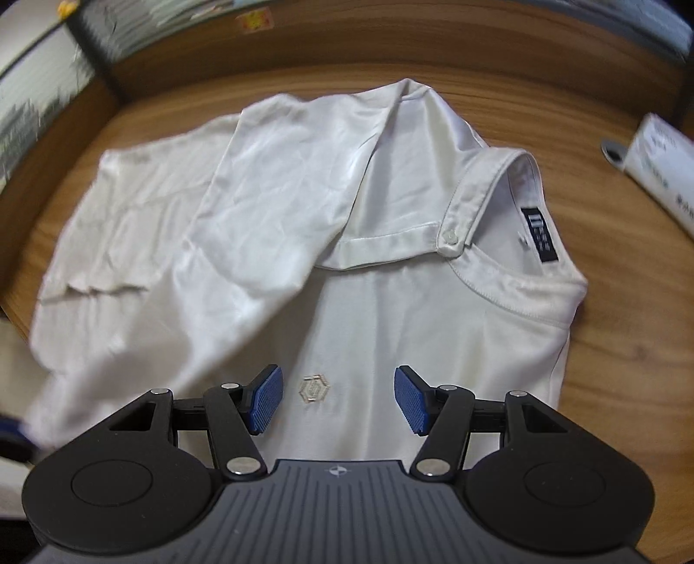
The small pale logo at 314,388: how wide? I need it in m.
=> Approx. 0.023 m.
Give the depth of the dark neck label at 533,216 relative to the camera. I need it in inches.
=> Approx. 9.6 in.
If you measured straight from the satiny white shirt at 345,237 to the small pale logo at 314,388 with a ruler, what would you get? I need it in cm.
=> Approx. 12.5 cm.
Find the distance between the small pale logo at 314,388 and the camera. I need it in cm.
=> Approx. 22.4 cm.
